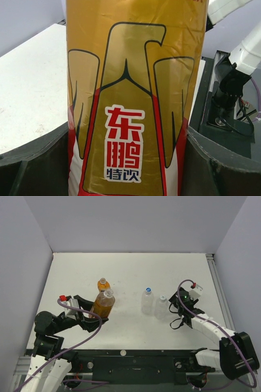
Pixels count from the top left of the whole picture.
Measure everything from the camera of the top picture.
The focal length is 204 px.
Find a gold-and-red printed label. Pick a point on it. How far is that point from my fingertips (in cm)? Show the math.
Where the fingertips would meet: pixel (127, 120), depth ≈ 14.9 cm
Gold-and-red printed label: pixel (134, 76), depth ≈ 7.9 cm
Ahead = object depth − fingertip depth = 7.9 − 14.9 = -7.0 cm
Right of the fingertips ≈ 0.5 cm
Down from the fingertips ≈ -2.5 cm
Total distance = √(ahead² + right² + down²) = √((-7.0)² + 0.5² + (-2.5)²) = 7.4 cm
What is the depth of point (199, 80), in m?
0.700
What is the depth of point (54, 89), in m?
0.629
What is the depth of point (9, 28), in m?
0.742
